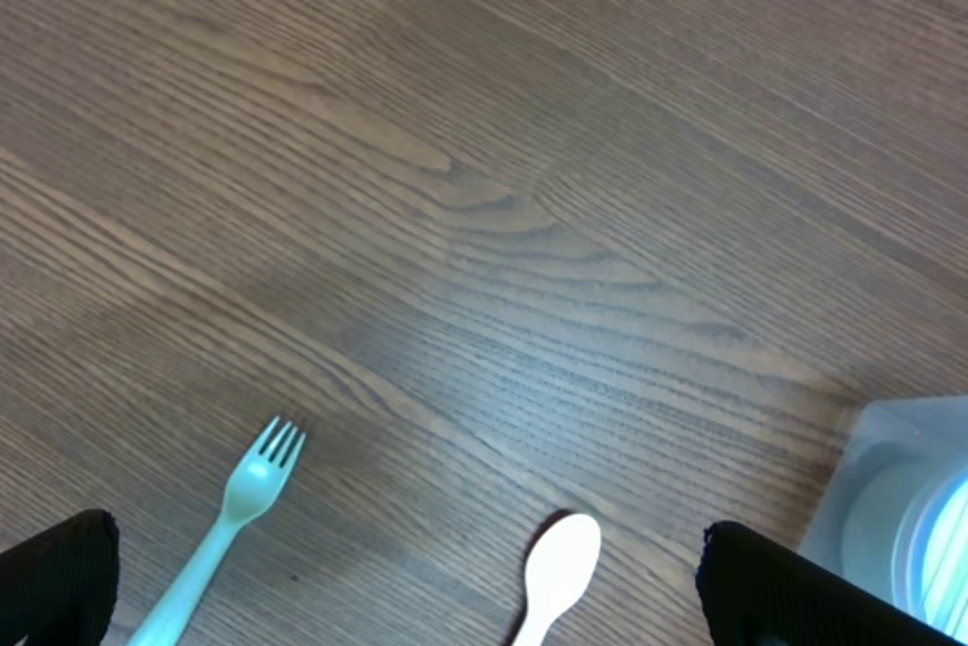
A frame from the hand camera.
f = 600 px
<question>Fingertips: closer than 30 cm to the fork located at (262, 469)?
A) Yes
B) No</question>
<answer>A) Yes</answer>
<question>In the gripper frame, how far must I translate up or down so I'm aligned with the spoon located at (564, 555)?
A) 17 cm up
B) 17 cm down</question>
<answer>B) 17 cm down</answer>
<question>Lateral offset, tool tip to the spoon located at (564, 555)?
A) 8 cm to the right
B) 8 cm to the left</question>
<answer>A) 8 cm to the right</answer>
<question>What distance is the spoon located at (564, 555) from the camera at?
A) 31 cm
B) 59 cm</question>
<answer>A) 31 cm</answer>
